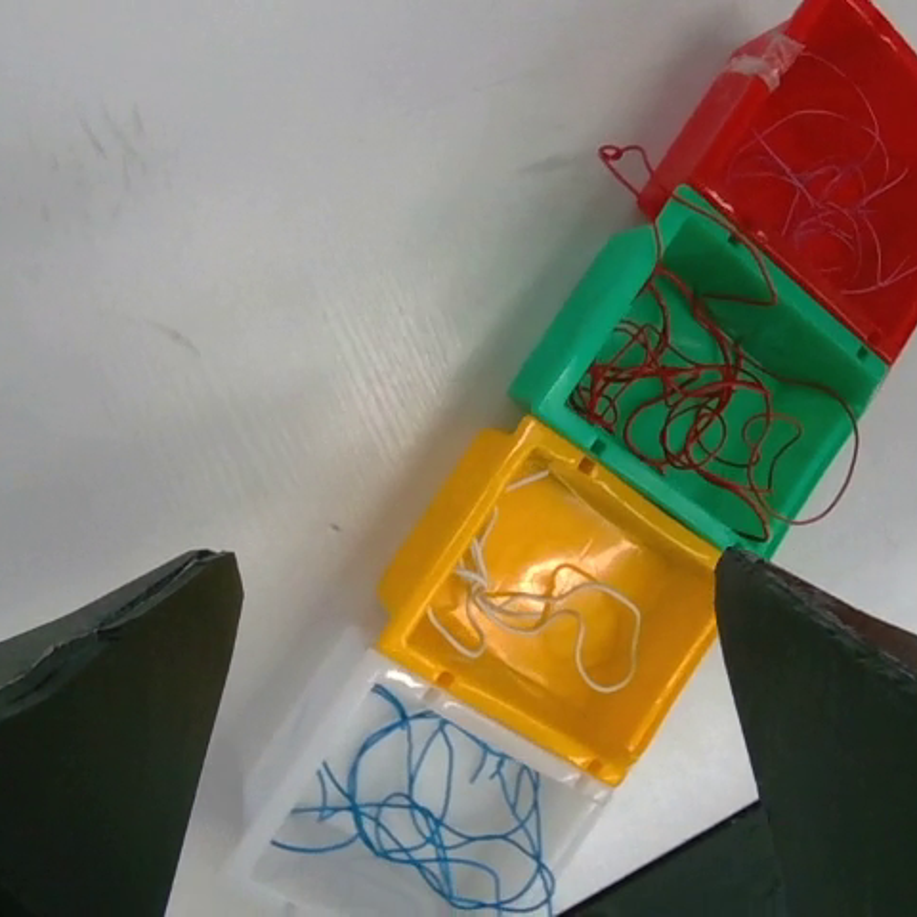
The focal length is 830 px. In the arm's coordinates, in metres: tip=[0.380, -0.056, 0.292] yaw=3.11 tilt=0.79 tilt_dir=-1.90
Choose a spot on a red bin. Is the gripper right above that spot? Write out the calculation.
Red bin: pixel (828, 148)
Where the gripper would land: (327, 435)
Gap right in the picture: about 0.249 m
Gap up in the picture: about 0.145 m
Picture right, in the arm's axes = (cos(yaw), sin(yaw)) = (cos(3.11), sin(3.11)) = (-1.000, 0.032)
Picture up, in the arm's axes = (-sin(yaw), cos(yaw)) = (-0.032, -1.000)
Move = gap right * picture right + gap up * picture up = 0.249 * (-1.000, 0.032) + 0.145 * (-0.032, -1.000) = (-0.254, -0.137) m
Target = tip + move = (0.380, -0.056) + (-0.254, -0.137) = (0.126, -0.193) m
Distance to move = sqrt((-0.254)^2 + (-0.137)^2) = 0.289 m
Lined up (within 0.02 m)? 0.289 >= 0.02, so no
